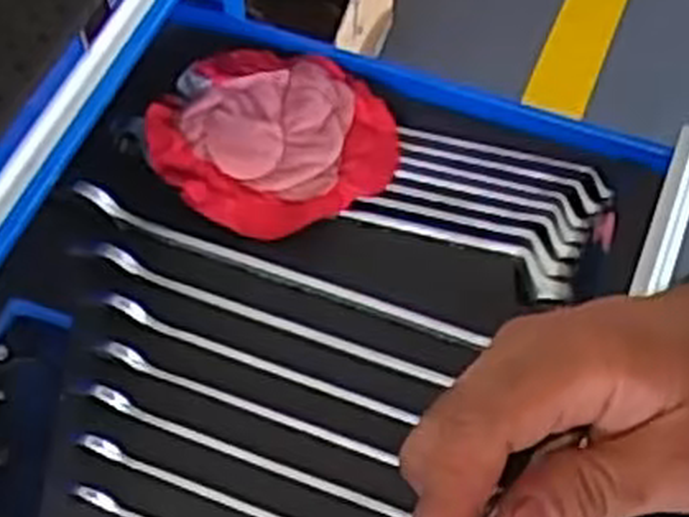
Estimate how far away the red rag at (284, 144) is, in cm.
73.7
